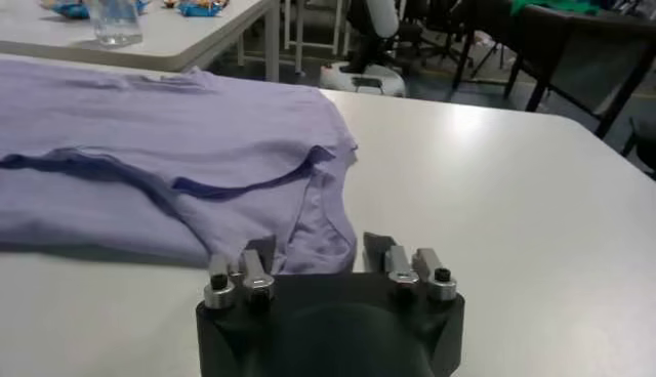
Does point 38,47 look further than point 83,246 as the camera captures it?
Yes

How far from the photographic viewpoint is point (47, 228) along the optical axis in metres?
0.231

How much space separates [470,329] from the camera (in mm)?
202

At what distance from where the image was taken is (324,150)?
33.6 cm

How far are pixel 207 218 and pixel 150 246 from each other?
0.042 meters

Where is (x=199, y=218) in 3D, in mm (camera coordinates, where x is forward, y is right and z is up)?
(247, -98, -21)

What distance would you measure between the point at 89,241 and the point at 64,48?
481mm

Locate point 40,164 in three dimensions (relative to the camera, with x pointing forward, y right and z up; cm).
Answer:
(28.2, -24.7, 2.2)

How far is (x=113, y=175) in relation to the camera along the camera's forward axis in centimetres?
28.2

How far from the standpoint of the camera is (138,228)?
23.8 cm

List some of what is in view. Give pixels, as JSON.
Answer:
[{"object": "T-shirt", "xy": [155, 155]}]

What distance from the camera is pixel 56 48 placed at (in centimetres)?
53.7

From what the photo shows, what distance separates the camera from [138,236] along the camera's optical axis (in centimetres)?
23.3

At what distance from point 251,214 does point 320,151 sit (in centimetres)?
10.6

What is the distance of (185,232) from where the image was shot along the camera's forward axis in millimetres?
243

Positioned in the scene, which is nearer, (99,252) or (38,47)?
(99,252)

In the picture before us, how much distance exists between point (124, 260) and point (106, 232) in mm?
24
